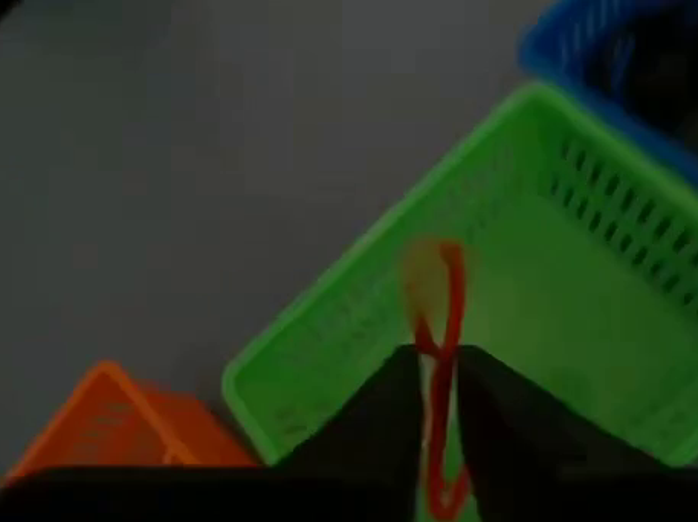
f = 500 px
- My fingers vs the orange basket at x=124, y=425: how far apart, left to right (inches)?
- left 4.9 inches
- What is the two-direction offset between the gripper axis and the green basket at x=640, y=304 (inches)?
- right 3.3 inches / down 0.8 inches
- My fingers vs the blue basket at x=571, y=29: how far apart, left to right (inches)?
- right 2.1 inches
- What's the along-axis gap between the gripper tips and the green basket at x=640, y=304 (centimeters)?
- 8.1 centimeters
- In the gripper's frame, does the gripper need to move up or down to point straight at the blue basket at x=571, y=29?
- up
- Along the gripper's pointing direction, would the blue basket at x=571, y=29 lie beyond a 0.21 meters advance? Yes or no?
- no
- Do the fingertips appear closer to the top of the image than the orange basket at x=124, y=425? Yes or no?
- yes
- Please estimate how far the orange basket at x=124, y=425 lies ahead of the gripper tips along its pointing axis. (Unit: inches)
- 3.0 inches
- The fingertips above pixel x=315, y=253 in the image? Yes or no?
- no
